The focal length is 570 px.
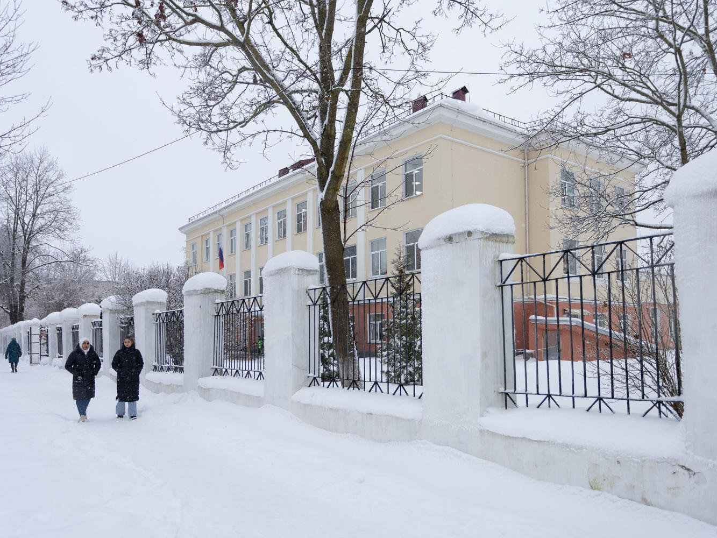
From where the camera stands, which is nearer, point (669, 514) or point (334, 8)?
point (669, 514)

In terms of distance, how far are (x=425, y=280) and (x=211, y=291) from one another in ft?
19.6

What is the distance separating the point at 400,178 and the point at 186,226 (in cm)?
2397

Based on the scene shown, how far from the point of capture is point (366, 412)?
20.8 ft

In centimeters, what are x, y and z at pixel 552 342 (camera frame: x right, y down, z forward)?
(563, 213, 1643)

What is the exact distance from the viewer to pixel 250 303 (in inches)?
357

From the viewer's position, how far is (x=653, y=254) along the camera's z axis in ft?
14.3

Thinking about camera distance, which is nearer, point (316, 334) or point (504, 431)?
point (504, 431)

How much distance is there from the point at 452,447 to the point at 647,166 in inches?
296

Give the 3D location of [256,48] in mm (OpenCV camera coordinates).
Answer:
(-1686, -3668, 9514)

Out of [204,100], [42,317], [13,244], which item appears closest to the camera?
[204,100]

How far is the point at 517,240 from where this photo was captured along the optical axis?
22085mm

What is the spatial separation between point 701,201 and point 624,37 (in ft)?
22.3

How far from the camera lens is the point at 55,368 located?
20.6 metres

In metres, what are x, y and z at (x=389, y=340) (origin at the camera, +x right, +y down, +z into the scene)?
(0.34, 0.80, 6.36)

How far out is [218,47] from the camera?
31.4ft

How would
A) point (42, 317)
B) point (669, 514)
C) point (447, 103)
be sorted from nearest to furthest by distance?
point (669, 514) < point (447, 103) < point (42, 317)

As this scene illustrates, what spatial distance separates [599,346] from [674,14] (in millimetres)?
5687

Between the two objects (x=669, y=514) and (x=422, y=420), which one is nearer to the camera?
(x=669, y=514)

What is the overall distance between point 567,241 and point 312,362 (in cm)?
1594

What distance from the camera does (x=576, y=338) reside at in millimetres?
13660

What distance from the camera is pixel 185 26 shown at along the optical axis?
31.4 ft

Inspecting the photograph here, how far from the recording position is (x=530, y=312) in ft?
63.5
